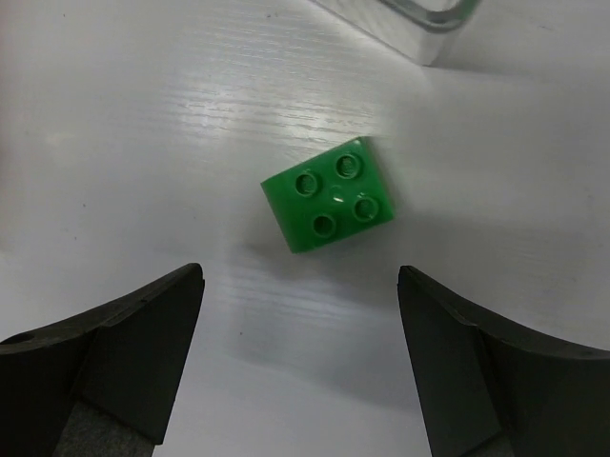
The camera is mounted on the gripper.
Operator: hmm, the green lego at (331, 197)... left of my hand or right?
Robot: right
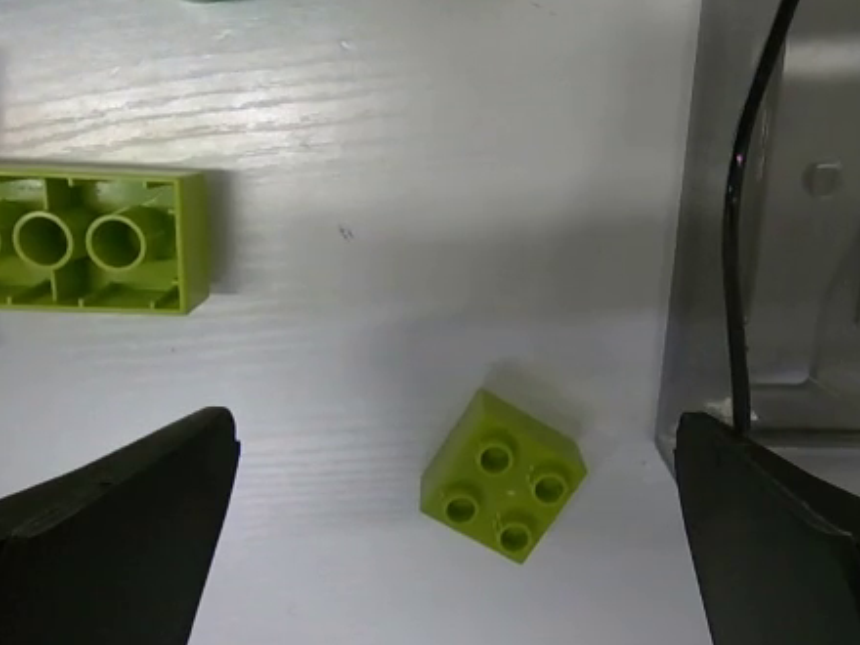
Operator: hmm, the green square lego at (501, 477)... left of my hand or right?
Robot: right
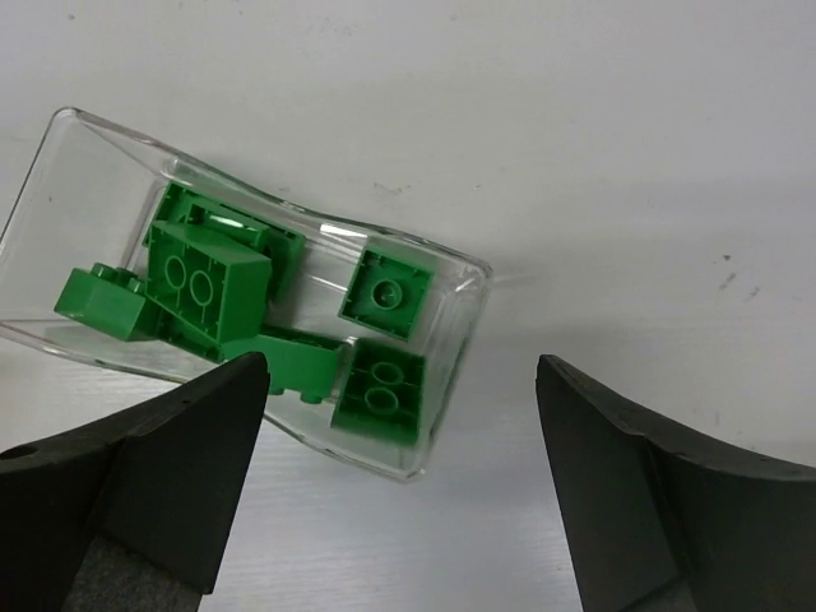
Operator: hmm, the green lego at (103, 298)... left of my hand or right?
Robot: left
